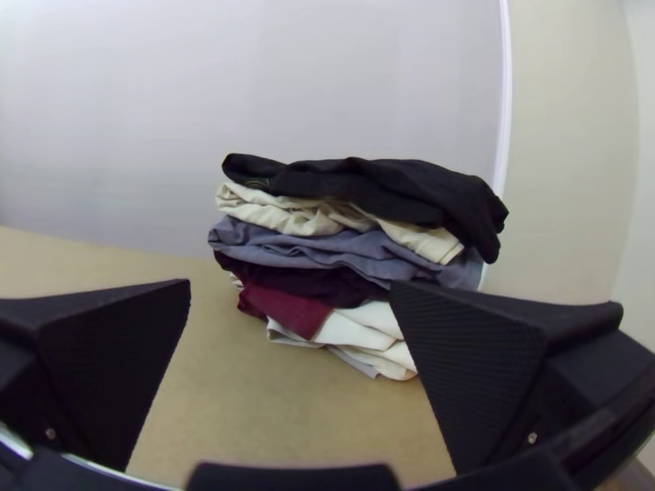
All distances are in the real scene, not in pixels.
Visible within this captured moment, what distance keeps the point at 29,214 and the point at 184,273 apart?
1.728 ft

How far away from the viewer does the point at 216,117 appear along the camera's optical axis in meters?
0.55

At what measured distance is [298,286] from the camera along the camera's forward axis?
334 mm

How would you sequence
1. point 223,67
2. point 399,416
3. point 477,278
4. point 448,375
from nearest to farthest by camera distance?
point 448,375 → point 399,416 → point 477,278 → point 223,67

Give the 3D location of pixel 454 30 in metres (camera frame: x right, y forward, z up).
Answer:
(0.320, 0.567, 0.493)

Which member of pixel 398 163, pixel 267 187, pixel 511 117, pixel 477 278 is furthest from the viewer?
pixel 511 117

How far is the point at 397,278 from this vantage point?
277 millimetres

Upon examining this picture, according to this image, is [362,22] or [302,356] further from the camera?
[362,22]

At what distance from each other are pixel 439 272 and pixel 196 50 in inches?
23.51

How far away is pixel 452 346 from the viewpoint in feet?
0.24

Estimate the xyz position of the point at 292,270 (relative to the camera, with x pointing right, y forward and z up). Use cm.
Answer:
(-3.7, 33.3, -2.7)

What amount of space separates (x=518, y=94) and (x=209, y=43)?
0.73 metres

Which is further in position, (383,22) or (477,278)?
(383,22)

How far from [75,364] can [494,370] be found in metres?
0.09

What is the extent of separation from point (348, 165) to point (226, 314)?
0.24 metres

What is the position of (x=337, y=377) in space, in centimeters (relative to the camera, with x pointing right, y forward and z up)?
(1.3, 29.6, -13.4)

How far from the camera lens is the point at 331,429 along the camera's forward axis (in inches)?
8.99

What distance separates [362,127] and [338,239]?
1.255 feet

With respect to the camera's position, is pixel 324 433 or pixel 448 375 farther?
pixel 324 433

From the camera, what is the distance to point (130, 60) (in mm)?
474

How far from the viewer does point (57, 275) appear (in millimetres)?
352

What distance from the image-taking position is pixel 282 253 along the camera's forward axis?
328 millimetres

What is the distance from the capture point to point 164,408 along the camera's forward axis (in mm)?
210
